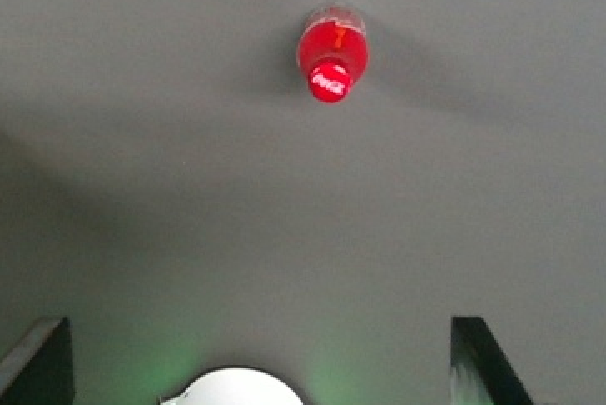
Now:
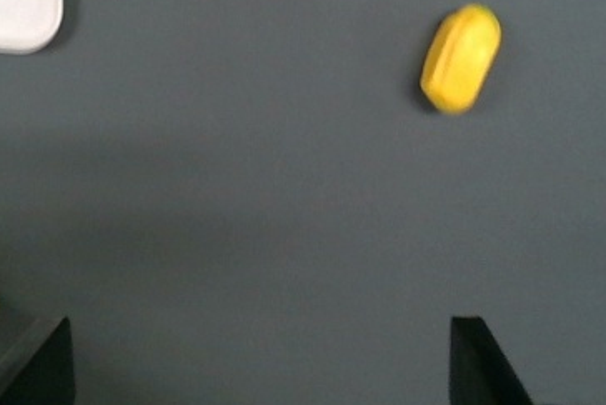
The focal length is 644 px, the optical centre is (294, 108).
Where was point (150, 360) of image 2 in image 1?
[94, 171]
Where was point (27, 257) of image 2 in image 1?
out of view
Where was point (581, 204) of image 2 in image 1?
[497, 54]
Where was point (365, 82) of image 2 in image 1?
out of view
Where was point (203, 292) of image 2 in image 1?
[143, 111]
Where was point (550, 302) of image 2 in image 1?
[462, 148]
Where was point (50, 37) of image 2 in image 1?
out of view
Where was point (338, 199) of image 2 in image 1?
[268, 31]
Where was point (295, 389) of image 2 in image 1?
[223, 209]
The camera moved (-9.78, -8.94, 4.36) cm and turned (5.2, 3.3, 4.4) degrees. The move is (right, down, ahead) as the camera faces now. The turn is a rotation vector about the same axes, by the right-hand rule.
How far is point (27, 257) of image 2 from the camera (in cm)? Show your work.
Same point in image 1: out of view, so can't triangulate
Depth by eye ≈ 54.4 cm
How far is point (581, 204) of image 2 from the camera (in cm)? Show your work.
Same point in image 1: (497, 54)
Lens distortion: small
Without the rotation = (497, 54) rotated by (-5.2, -3.3, -4.4) degrees = (454, 99)
Disparity in x = 454 - 581 = -127 px
Pixels from centre = 454 - 294 = 160 px
Depth = (focal length * move right - pixels from centre * move ahead) / disparity = (644 * (-9.78) - 160 * 4.36) / (-127) = (-6298.32 - 697.6) / (-127) = -6995.92 / (-127) = 55.1 cm
